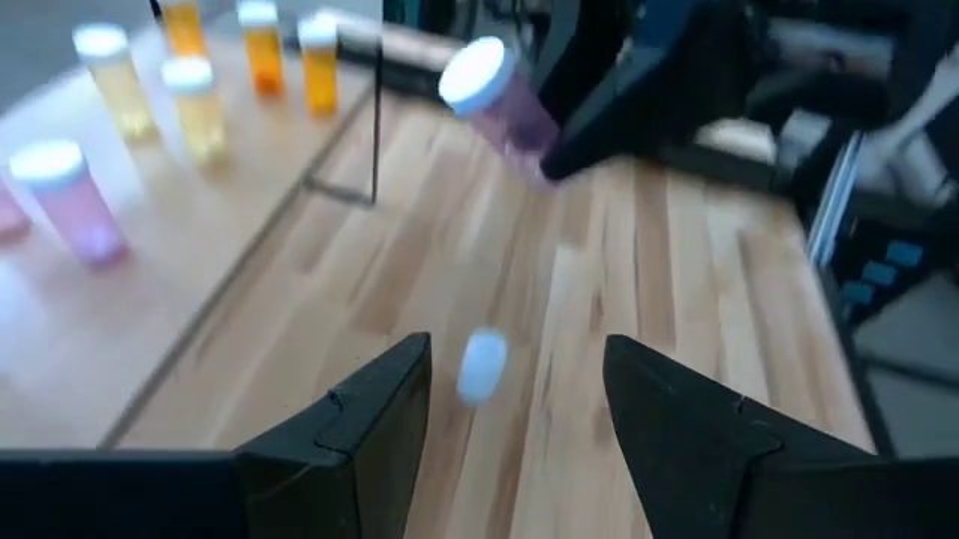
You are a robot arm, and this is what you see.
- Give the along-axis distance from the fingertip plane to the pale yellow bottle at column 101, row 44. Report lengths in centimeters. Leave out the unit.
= 21.4
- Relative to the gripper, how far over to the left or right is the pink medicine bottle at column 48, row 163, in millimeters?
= left: 205
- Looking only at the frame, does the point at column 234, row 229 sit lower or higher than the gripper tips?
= higher
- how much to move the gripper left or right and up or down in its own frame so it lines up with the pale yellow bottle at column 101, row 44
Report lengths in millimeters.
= left: 235, then up: 86
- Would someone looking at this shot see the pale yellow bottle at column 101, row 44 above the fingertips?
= yes
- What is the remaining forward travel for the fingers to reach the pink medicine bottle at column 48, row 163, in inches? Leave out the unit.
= 4.8
